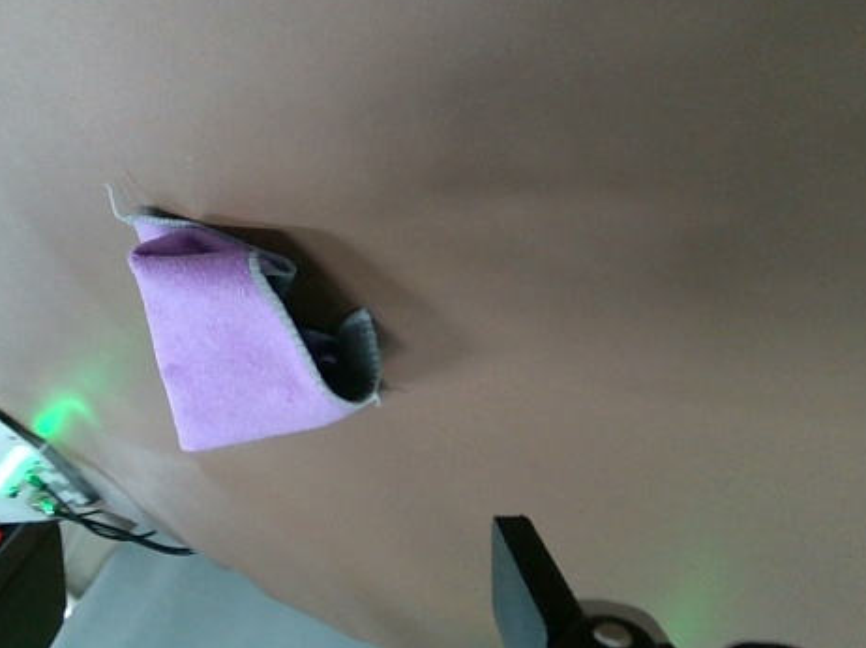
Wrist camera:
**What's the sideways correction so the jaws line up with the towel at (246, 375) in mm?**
25 left

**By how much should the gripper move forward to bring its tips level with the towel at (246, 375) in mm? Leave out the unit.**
169

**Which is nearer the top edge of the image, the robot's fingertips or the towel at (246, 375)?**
the towel at (246, 375)

